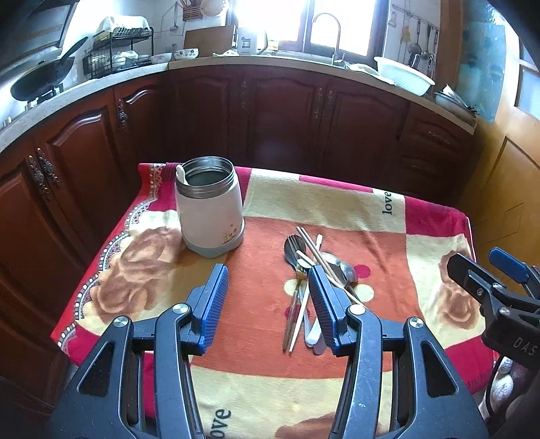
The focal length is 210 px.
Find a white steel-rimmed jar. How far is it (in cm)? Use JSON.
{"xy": [209, 206], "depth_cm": 25.6}
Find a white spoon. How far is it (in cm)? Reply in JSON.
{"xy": [181, 174], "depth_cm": 24.2}
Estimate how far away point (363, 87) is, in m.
0.729
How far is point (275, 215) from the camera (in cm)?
38.1
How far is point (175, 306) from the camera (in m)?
0.079
